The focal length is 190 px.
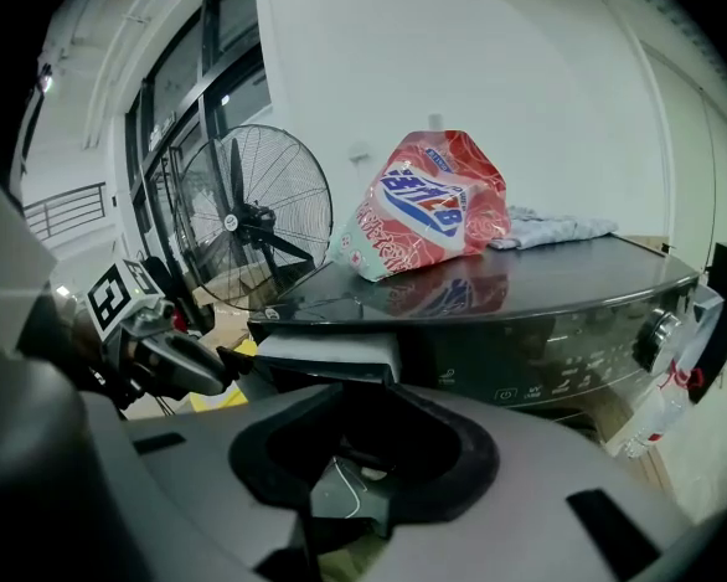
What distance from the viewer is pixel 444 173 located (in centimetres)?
21.7

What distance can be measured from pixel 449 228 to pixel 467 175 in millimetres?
84

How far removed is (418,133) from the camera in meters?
0.214

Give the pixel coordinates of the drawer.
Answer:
[324,355]

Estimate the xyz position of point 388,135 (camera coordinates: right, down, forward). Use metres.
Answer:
(0.111, -0.703, 0.705)

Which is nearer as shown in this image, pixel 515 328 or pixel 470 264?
pixel 515 328

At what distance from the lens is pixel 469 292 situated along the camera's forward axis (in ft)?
0.476

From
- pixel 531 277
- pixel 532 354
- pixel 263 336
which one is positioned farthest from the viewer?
pixel 263 336

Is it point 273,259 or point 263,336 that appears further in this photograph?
point 273,259

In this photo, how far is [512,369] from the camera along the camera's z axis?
10.9 centimetres

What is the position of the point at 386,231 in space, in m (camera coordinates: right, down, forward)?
(0.027, -0.071, 0.216)

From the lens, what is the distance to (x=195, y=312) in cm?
216.9

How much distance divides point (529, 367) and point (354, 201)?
92.8 centimetres

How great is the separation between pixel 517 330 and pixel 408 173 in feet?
0.749

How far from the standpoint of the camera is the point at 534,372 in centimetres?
10.3

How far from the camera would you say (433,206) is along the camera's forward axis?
20.3 centimetres

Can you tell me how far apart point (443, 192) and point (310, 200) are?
615 mm

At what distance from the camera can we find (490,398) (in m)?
0.127
